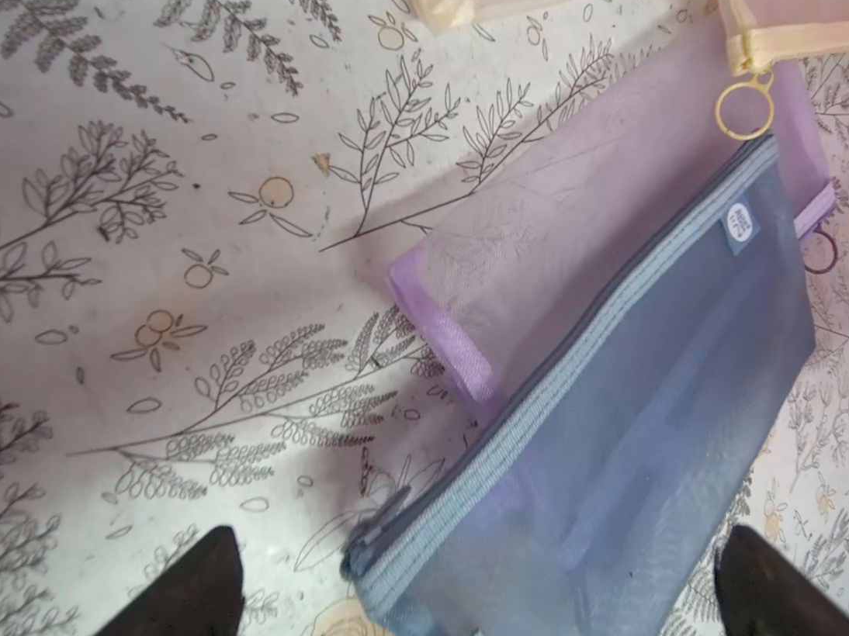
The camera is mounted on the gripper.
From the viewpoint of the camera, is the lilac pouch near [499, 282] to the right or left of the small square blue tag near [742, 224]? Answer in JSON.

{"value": "left"}

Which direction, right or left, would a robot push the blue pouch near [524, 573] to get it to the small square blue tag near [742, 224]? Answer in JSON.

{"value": "right"}

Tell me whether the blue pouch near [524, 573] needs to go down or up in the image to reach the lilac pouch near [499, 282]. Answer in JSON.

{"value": "up"}

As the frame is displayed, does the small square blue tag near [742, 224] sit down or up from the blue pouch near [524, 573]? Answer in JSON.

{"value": "up"}

